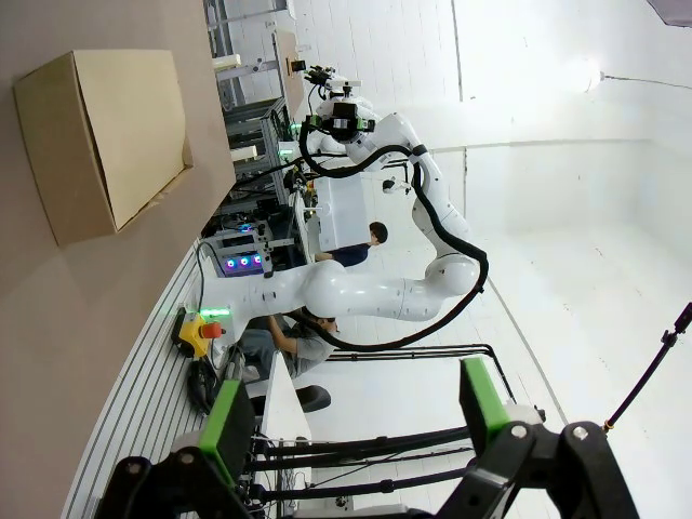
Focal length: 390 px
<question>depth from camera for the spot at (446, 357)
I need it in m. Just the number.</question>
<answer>3.03</answer>
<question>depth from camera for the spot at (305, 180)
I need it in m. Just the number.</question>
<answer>2.65</answer>
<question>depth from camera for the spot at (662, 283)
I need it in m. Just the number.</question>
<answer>3.31</answer>
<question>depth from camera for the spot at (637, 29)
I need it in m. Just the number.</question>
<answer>3.00</answer>
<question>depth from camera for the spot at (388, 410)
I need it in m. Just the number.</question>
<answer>2.68</answer>
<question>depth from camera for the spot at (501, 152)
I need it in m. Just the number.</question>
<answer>3.96</answer>
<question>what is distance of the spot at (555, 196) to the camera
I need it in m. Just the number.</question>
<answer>4.24</answer>
